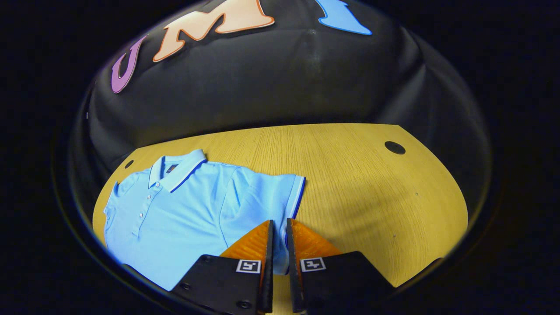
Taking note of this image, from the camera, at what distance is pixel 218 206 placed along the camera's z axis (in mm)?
167

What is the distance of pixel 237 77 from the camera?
0.266m

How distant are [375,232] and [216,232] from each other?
18.8 cm

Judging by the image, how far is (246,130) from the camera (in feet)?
1.206

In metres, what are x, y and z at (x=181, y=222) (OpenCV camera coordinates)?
(-0.137, 0.096, 0.139)

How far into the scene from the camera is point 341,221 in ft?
0.447

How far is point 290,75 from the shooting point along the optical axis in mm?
272

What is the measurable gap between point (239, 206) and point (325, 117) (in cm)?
33.7

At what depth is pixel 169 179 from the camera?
208mm

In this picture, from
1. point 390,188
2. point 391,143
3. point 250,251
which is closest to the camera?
point 250,251

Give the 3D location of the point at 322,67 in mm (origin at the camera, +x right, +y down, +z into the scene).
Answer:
(103, -259, 256)

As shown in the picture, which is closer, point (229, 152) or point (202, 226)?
point (202, 226)

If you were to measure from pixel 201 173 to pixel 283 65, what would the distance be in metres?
0.319

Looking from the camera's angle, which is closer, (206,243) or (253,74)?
(206,243)

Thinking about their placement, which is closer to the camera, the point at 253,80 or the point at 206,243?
the point at 206,243

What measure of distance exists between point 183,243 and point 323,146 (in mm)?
301

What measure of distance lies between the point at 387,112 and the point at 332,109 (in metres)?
0.221

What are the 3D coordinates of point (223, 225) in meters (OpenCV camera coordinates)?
(-0.068, 0.086, 0.141)

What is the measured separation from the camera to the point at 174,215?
14.7 centimetres

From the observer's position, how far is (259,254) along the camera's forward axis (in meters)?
0.077

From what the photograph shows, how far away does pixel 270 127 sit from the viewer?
366 mm

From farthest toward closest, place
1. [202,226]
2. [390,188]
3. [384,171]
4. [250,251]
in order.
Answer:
[384,171], [390,188], [202,226], [250,251]

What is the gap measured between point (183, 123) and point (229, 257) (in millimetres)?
422
